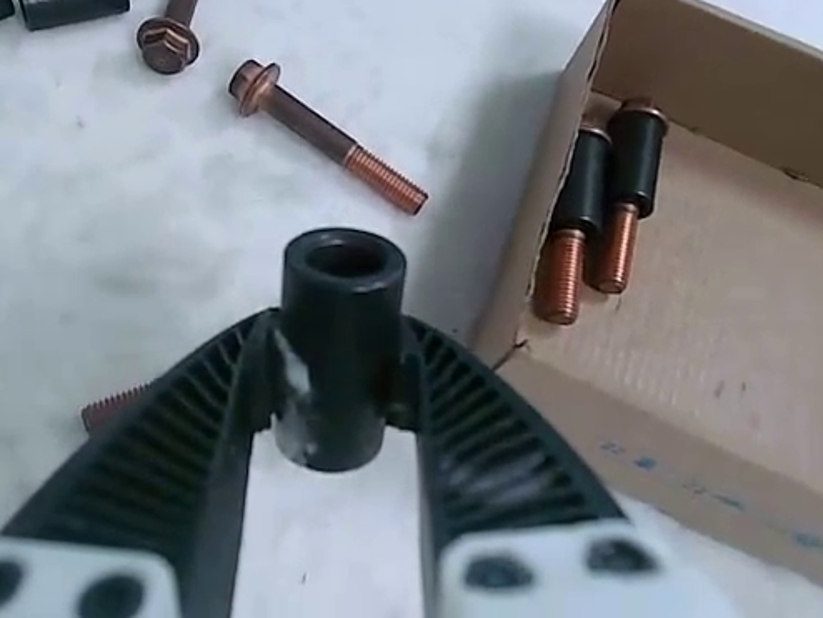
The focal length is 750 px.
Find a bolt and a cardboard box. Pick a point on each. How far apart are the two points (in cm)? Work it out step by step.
Bolt: at (252, 85), depth ≈ 24.4 cm
Cardboard box: at (718, 392), depth ≈ 23.7 cm
Difference in the image plane ≈ 17.7 cm
Depth difference = 24.4 - 23.7 = 0.7 cm
Straight-line distance = √(difference in the image plane² + depth difference²) = √(17.7² + 0.7²) = 17.7 cm
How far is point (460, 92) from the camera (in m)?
0.279
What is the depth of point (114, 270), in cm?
22.0
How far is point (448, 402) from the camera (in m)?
0.106
